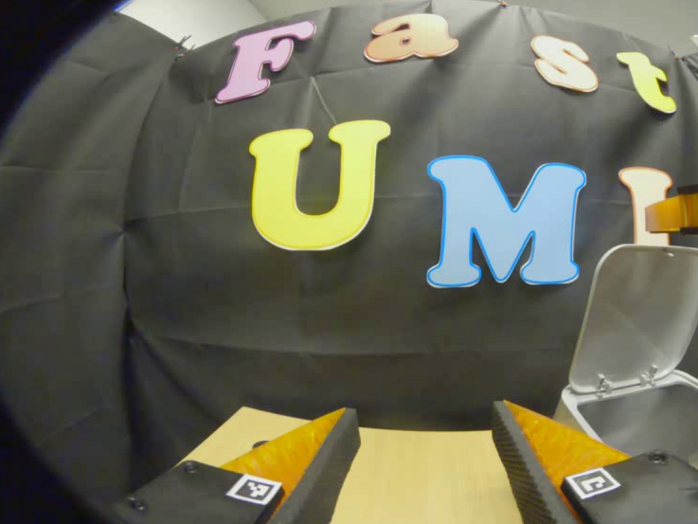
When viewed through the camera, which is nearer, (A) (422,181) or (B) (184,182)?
(A) (422,181)

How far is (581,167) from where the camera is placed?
1.533 feet

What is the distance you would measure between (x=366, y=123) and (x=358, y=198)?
19.0 cm

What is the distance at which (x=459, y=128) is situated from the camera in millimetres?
524

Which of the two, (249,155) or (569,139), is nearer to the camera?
(569,139)

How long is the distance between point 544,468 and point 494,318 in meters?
0.525

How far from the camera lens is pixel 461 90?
0.518 metres

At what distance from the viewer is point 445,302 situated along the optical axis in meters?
0.554

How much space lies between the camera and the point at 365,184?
586 millimetres

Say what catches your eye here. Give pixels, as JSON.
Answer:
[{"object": "lid", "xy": [643, 315]}]

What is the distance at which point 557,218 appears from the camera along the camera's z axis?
1.554 feet

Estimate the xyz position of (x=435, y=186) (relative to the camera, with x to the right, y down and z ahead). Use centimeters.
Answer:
(16.2, -17.0, 55.5)

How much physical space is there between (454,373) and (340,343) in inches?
9.79

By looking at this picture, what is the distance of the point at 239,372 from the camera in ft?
2.264

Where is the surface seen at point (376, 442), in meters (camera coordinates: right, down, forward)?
(0.034, 0.412, 0.513)

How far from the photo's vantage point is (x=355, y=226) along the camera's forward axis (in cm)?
59.3

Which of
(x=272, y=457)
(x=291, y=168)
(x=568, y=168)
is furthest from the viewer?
(x=291, y=168)

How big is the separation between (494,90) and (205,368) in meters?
1.040
